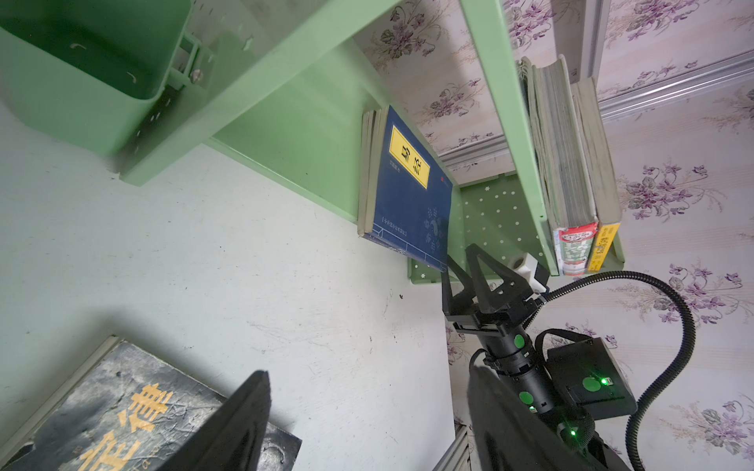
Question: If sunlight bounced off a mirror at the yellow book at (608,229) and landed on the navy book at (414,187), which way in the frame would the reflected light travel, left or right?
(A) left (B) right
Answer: (A) left

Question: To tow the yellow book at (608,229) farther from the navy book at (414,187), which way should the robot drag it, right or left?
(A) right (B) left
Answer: (A) right

